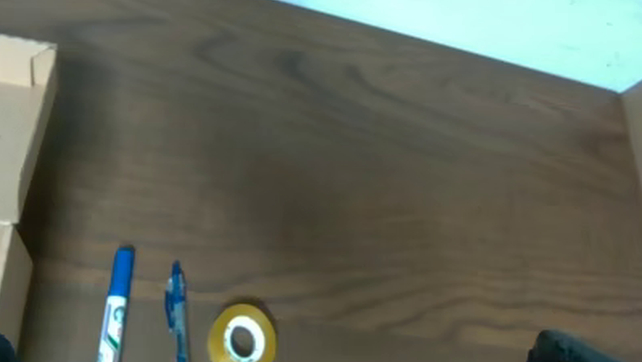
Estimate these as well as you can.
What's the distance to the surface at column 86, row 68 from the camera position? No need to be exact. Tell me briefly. The surface at column 86, row 68 sits about 19in away.
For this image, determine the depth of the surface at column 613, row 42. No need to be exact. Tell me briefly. Close to 26in.
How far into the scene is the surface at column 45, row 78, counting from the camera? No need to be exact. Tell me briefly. About 15in from the camera.
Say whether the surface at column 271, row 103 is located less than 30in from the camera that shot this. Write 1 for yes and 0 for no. 1
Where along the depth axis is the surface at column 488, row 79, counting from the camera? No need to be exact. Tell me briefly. Looks like 26in.
